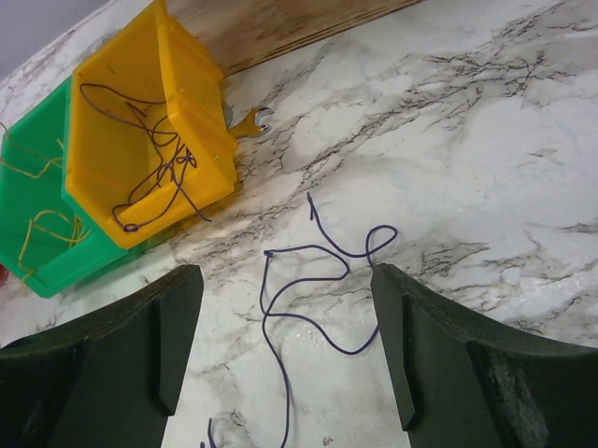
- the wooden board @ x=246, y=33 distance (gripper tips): 31 cm
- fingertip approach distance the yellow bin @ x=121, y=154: 19 cm
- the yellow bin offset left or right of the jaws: Left: 16 cm
